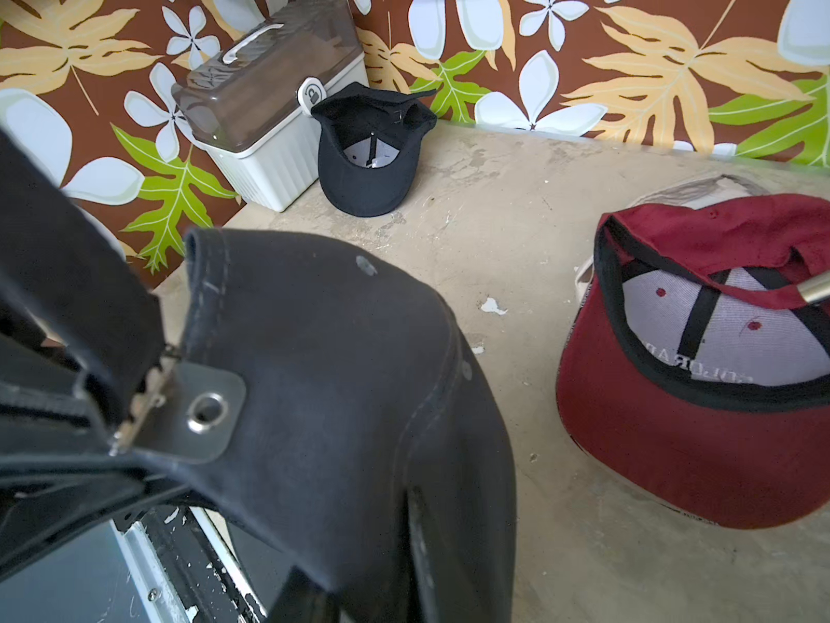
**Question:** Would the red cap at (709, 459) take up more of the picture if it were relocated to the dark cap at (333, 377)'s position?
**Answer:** Yes

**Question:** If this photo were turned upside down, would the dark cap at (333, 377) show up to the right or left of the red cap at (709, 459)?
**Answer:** Right

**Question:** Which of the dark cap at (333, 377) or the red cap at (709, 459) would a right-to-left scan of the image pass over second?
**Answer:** The dark cap

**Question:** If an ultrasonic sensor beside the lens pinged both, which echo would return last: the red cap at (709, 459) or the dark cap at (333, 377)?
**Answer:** The red cap

